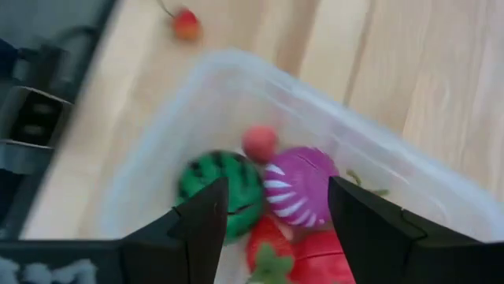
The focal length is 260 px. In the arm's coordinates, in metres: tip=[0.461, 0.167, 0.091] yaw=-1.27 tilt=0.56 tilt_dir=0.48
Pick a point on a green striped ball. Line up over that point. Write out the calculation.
Green striped ball: at (243, 188)
Going straight down, the gripper lands at: (278, 188)
Error right in the image ~ -0.020 m
Error up in the image ~ 0.000 m
Image right, in the arm's axes = (cos(yaw), sin(yaw)) = (cos(-1.27), sin(-1.27)) = (0.296, -0.955)
Image up, in the arm's axes = (-sin(yaw), cos(yaw)) = (0.955, 0.296)
Move = error right * image right + error up * image up = -0.020 * (0.296, -0.955) + 0.000 * (0.955, 0.296) = (-0.006, 0.019) m
New position = tip + move = (0.461, 0.167) + (-0.006, 0.019) = (0.455, 0.186) m
Distance to move = sqrt((-0.006)**2 + 0.019**2) = 0.01992 m
Lined up already (within 0.02 m)? 0.01992 < 0.02, so yes
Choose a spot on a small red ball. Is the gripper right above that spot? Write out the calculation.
Small red ball: at (258, 142)
Going straight down, the gripper lands at: (278, 188)
Error right in the image ~ -0.014 m
Error up in the image ~ 0.032 m
Image right, in the arm's axes = (cos(yaw), sin(yaw)) = (cos(-1.27), sin(-1.27)) = (0.296, -0.955)
Image up, in the arm's axes = (-sin(yaw), cos(yaw)) = (0.955, 0.296)
Move = error right * image right + error up * image up = -0.014 * (0.296, -0.955) + 0.032 * (0.955, 0.296) = (0.026, 0.023) m
New position = tip + move = (0.461, 0.167) + (0.026, 0.023) = (0.487, 0.190) m
Distance to move = sqrt(0.026**2 + 0.023**2) = 0.035 m
Lined up (within 0.02 m)? 0.035 >= 0.02, so no
